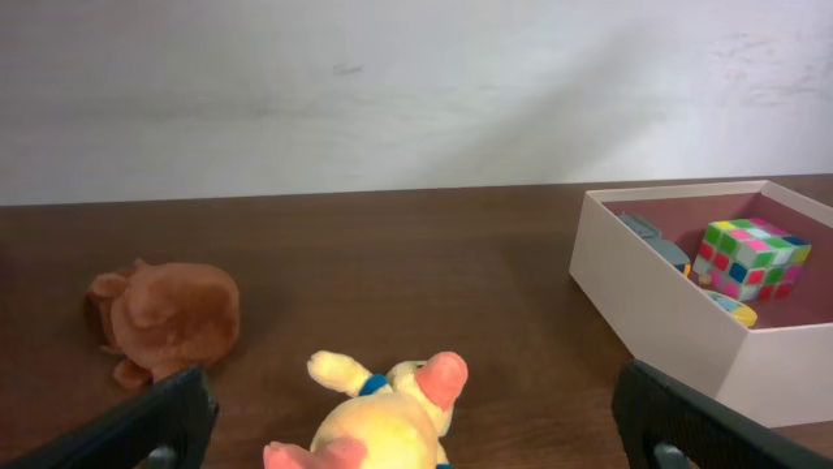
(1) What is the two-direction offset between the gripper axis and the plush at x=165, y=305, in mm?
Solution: Move 173 millimetres to the left and 98 millimetres down.
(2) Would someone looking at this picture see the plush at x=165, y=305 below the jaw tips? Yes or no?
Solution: No.
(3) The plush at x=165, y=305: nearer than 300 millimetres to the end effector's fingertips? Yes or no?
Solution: yes
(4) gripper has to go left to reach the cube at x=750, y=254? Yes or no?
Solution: no
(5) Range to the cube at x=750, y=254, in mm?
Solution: Looks like 365 millimetres.
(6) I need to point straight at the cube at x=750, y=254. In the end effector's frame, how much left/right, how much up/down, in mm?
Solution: To line the gripper up with the cube at x=750, y=254 in its own frame, it should move 290 millimetres to the right and 104 millimetres down.
